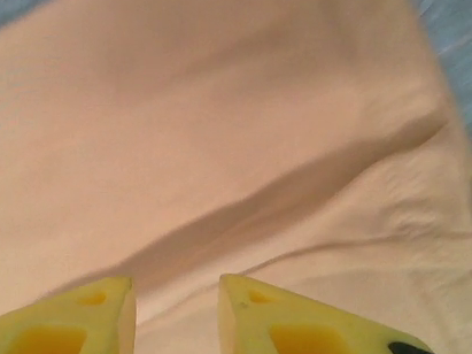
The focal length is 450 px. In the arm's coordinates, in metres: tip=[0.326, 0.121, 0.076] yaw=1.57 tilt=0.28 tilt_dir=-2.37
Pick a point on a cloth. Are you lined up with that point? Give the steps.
Cloth: pixel (231, 106)
Spot straight below the gripper: (213, 184)
Error right in the picture ~ 0.005 m
Error up in the picture ~ 0.027 m
Picture right, in the arm's axes = (cos(yaw), sin(yaw)) = (cos(1.57), sin(1.57)) = (0.001, 1.000)
Picture up, in the arm's axes = (-sin(yaw), cos(yaw)) = (-1.000, 0.001)
Move = error right * picture right + error up * picture up = 0.005 * (0.001, 1.000) + 0.027 * (-1.000, 0.001) = (-0.027, 0.005) m
Goal = tip + move = (0.326, 0.121) + (-0.027, 0.005) = (0.299, 0.126) m
Distance to move = sqrt((-0.027)**2 + 0.005**2) = 0.027 m
Lined up (within 0.02 m)? 0.027 >= 0.02, so no
